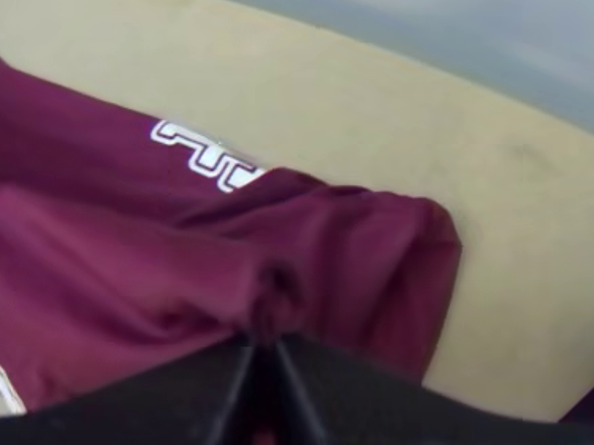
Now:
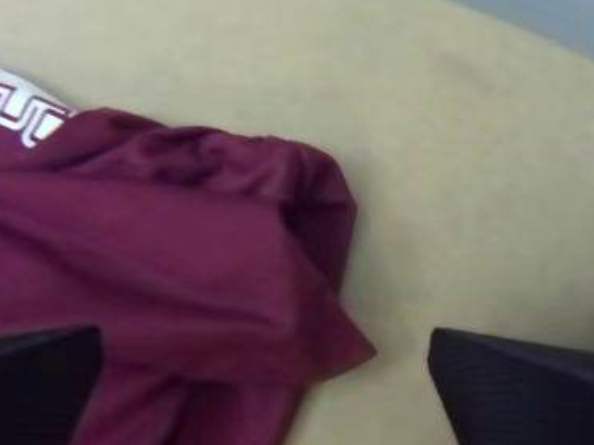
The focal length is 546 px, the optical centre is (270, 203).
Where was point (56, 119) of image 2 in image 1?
[245, 172]
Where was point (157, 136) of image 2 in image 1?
[329, 191]
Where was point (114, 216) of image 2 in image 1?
[306, 242]
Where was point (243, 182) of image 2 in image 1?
[388, 226]
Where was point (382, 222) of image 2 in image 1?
[474, 257]
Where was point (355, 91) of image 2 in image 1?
[455, 166]
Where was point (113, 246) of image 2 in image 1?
[307, 262]
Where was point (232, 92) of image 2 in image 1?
[369, 162]
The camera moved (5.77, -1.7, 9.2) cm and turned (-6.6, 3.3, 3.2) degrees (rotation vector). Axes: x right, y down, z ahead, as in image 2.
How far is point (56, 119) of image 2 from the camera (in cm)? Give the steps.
Match in image 1: (245, 172)
Lens distortion: too large to triangulate
Depth by eye ≈ 22.2 cm
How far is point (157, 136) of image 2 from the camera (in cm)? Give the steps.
Match in image 1: (329, 191)
Lens distortion: small
With the camera's turn undone = (329, 191) rotated by (6.6, -3.3, -3.2) degrees = (295, 125)
Shift in x = 295 − 157 = 138 px
Pixels from centre = 295 − 270 = 25 px
Depth = (focal length × move right − pixels from centre × move ahead) / shift = (546 × 5.77 − 25 × 9.2) / 138 = (3150.42 − 230) / 138 = 2920.42 / 138 = 21.2 cm
